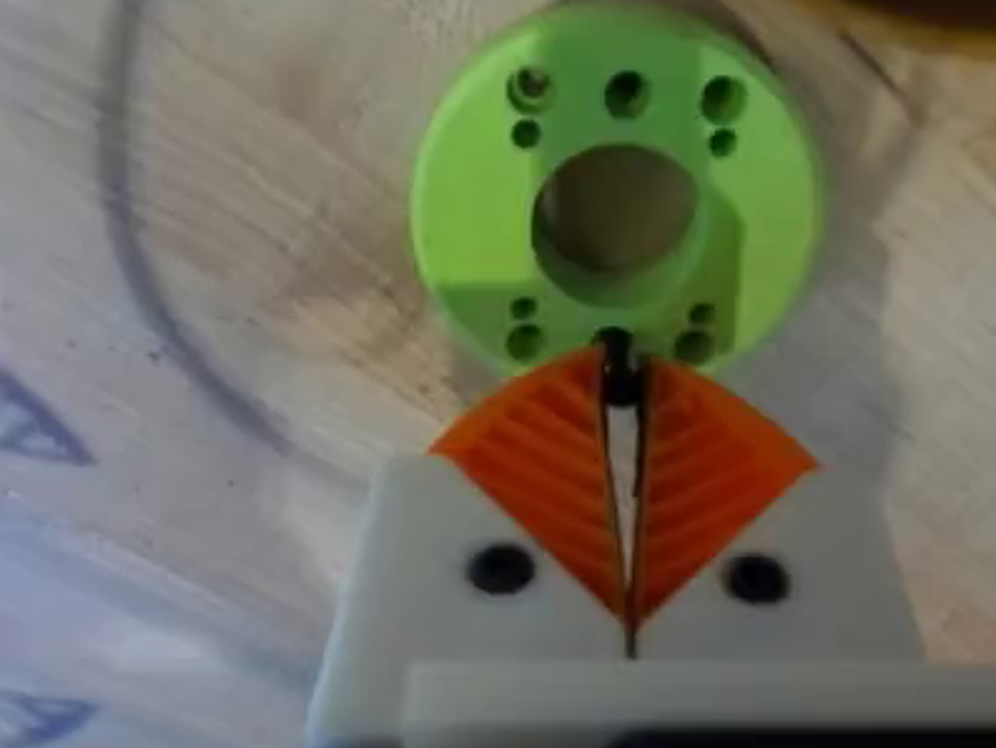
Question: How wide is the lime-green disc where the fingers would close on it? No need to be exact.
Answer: 8 centimetres

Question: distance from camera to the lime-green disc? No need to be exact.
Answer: 18 centimetres

